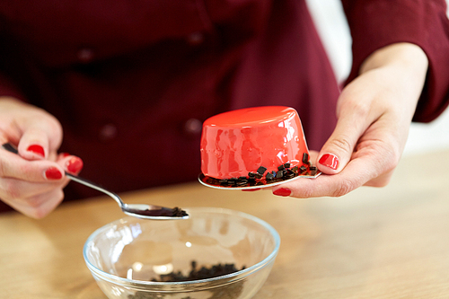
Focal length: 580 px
Input: Would the clear glass bowl rim @ x=194, y=282 be more than 600mm from the camera in this shot?
Output: no
Input: Depth check: is the dessert on hand @ x=254, y=148 in front of pixel x=394, y=241 from the camera's point of view?
Output: yes
Input: How far away from the viewer does pixel x=435, y=65 sit?
Output: 519mm from the camera.
Input: What is the true 3D distance from the clear glass bowl rim @ x=194, y=282 to the dessert on hand @ x=254, y=148?
Output: Straight line: 108mm.
